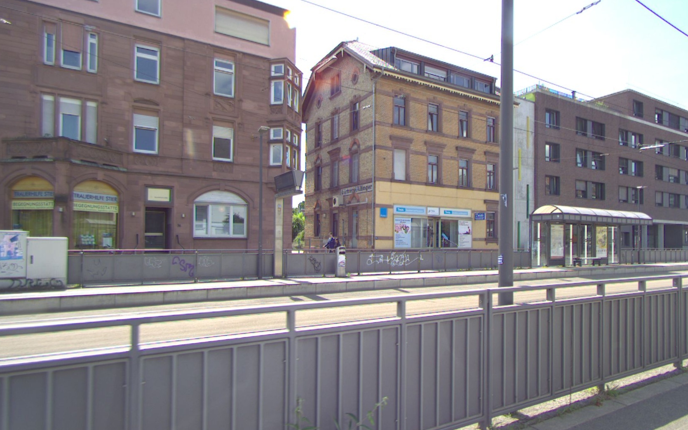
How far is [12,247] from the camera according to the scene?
1028cm

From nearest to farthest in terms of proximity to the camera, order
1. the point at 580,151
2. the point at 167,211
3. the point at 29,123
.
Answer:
the point at 29,123 < the point at 167,211 < the point at 580,151

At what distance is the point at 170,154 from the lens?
70.4 feet

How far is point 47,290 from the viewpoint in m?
9.01

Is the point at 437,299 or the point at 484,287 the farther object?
the point at 484,287

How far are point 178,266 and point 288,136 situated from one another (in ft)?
43.0

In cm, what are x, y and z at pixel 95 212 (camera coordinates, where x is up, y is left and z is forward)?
(10, 1167, 1984)

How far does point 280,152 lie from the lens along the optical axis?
23584 mm

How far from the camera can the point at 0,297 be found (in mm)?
8532

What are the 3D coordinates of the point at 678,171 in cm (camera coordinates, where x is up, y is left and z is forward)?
(514, -4125, 4800)

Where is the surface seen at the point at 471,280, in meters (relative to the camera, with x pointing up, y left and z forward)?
(-2.20, -4.48, 13.90)

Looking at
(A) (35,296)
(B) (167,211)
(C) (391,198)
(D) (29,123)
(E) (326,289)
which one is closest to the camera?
(A) (35,296)

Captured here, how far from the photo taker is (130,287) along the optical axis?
975 centimetres

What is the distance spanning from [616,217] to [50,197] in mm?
27409

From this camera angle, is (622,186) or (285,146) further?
(622,186)

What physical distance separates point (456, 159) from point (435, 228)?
6872 millimetres

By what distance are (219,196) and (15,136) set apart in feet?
28.7

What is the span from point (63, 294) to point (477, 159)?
28841 mm

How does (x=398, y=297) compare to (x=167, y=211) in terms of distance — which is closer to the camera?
(x=398, y=297)

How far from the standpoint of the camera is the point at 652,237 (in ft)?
165

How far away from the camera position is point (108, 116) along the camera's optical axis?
795 inches

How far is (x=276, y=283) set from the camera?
1139cm

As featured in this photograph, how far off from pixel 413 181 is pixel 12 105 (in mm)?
21838
